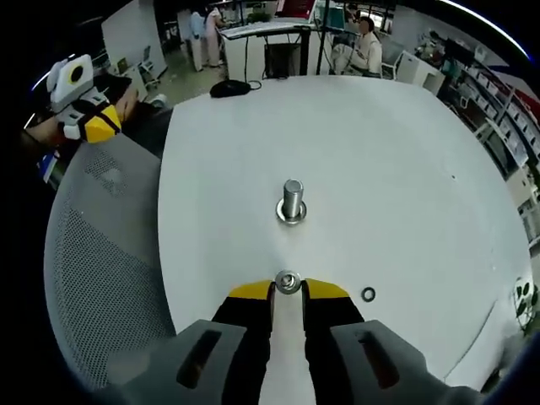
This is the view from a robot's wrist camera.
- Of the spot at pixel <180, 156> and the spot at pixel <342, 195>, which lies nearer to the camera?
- the spot at pixel <342, 195>
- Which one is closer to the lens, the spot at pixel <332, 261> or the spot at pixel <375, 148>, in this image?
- the spot at pixel <332, 261>
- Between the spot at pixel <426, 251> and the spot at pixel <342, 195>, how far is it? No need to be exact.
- 16 cm
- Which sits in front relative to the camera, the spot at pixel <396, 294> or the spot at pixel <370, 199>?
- the spot at pixel <396, 294>
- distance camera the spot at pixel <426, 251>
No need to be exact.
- 20 cm
